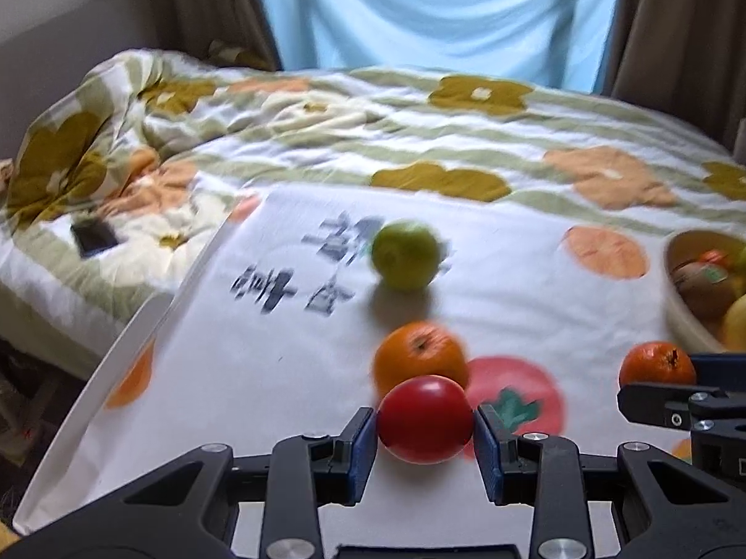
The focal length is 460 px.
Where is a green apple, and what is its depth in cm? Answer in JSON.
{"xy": [404, 255], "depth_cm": 32.2}
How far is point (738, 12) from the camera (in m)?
0.968
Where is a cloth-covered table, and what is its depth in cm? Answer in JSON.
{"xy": [287, 368], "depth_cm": 29.1}
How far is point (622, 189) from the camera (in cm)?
83.3
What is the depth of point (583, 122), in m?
1.036
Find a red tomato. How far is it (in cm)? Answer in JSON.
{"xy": [426, 420], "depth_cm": 13.9}
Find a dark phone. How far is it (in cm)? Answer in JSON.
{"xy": [94, 238], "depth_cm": 67.4}
